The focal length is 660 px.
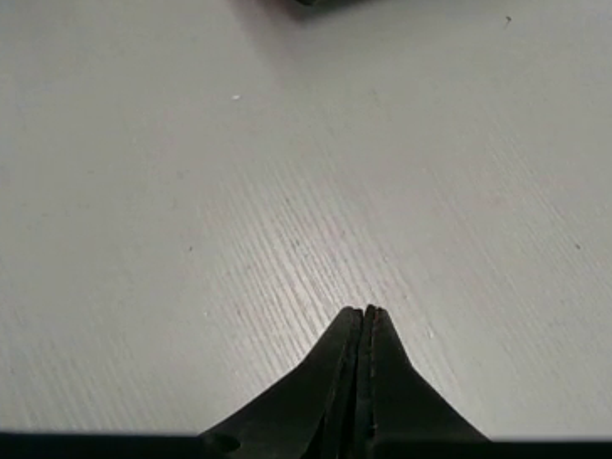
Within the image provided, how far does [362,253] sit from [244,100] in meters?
0.108

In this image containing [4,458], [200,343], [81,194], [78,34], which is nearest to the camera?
[4,458]

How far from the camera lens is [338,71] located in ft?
1.263

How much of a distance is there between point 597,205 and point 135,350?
265 millimetres

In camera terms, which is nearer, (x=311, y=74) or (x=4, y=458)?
(x=4, y=458)

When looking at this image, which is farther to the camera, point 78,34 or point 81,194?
point 78,34

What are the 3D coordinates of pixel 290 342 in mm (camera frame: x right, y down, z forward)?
(-7, 56, 329)

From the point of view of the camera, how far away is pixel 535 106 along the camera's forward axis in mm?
388

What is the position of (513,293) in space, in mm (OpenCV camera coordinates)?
(113, 35, 346)

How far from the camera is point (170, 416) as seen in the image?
314 millimetres

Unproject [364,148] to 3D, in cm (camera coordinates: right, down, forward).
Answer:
(3.3, -4.5, 36.9)

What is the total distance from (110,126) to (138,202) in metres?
0.046

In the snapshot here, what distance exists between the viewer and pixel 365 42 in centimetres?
39.3

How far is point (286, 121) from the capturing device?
371mm

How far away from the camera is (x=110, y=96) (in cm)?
36.8

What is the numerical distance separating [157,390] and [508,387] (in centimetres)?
17.4

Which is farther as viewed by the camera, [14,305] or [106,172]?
[106,172]

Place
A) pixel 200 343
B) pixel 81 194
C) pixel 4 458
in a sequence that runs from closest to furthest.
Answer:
pixel 4 458 < pixel 200 343 < pixel 81 194

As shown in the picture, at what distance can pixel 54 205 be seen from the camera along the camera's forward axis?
345 millimetres

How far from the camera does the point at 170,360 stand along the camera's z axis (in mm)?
322

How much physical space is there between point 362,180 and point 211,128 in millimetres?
86

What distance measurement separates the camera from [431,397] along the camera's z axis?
0.304 feet

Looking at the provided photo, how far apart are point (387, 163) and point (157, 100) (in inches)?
5.08
